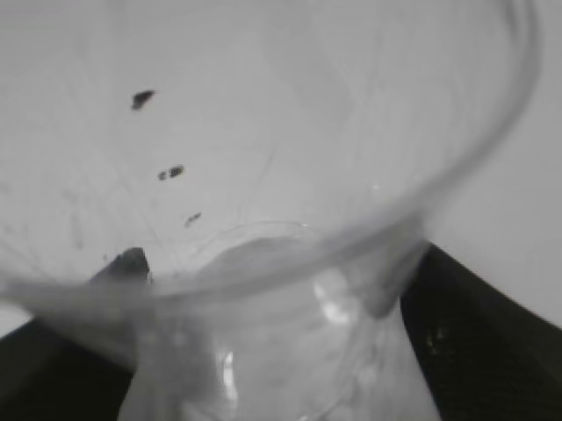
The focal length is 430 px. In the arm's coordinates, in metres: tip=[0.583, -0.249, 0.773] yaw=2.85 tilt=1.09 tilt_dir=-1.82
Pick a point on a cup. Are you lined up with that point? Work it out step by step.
Cup: at (263, 174)
Going straight down, the gripper lands at: (279, 289)
Offset right in the image ≈ -0.005 m
Offset up in the image ≈ 0.043 m
Image right, in the arm's axes = (cos(yaw), sin(yaw)) = (cos(2.85), sin(2.85)) = (-0.958, 0.287)
Image up, in the arm's axes = (-sin(yaw), cos(yaw)) = (-0.287, -0.958)
Move = offset right × image right + offset up × image up = -0.005 × (-0.958, 0.287) + 0.043 × (-0.287, -0.958) = (-0.008, -0.043) m
Target = tip + move = (0.583, -0.249) + (-0.008, -0.043) = (0.575, -0.292) m
Length of the move = √((-0.008)² + (-0.043)²) = 0.044 m
Lined up (within 0.02 m)? 0.044 ≥ 0.02, so no
